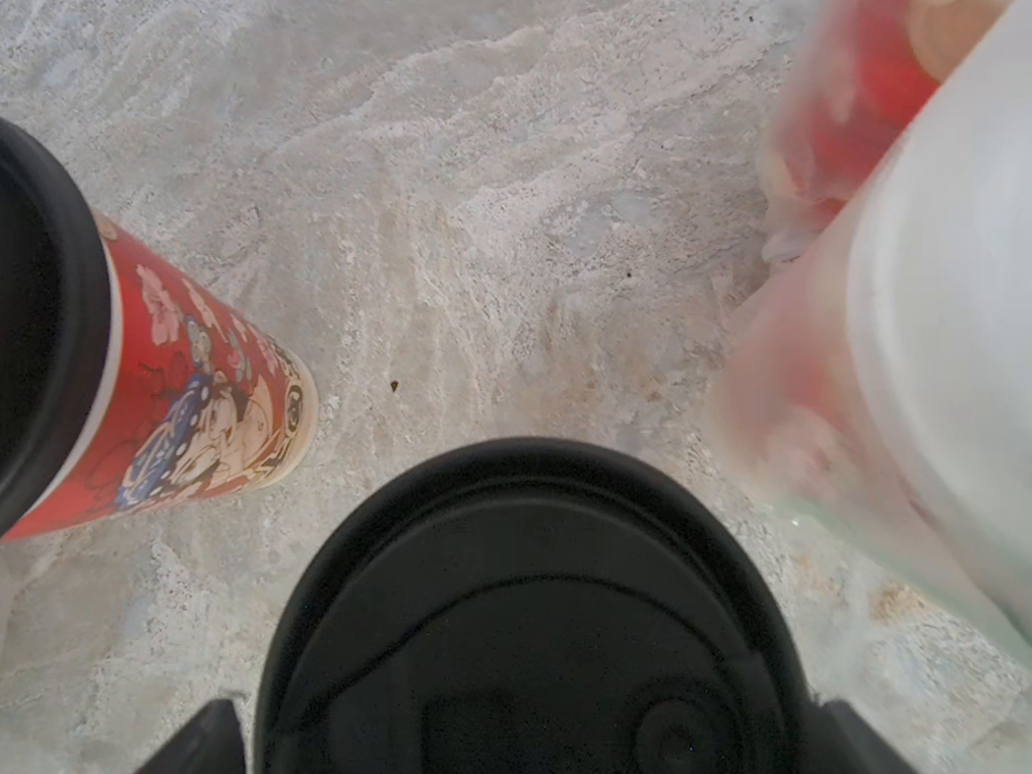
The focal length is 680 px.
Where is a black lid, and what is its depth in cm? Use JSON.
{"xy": [530, 711], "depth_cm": 9.8}
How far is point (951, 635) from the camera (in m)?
0.266
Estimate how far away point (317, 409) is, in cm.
29.1
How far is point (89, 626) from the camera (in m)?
0.279
